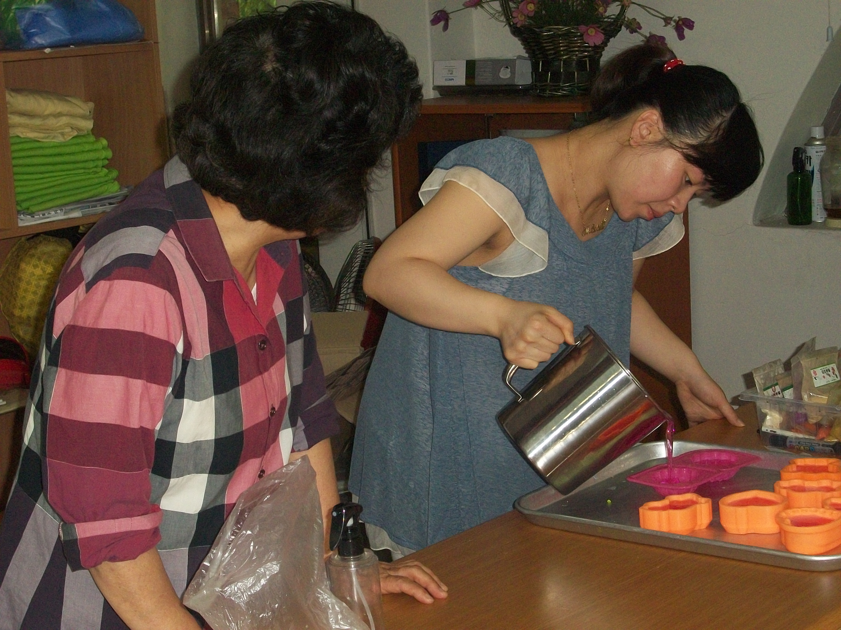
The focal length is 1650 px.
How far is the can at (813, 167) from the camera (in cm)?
385.0
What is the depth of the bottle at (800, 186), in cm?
378.0
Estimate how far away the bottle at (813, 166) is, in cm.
385.0
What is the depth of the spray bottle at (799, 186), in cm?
378.0
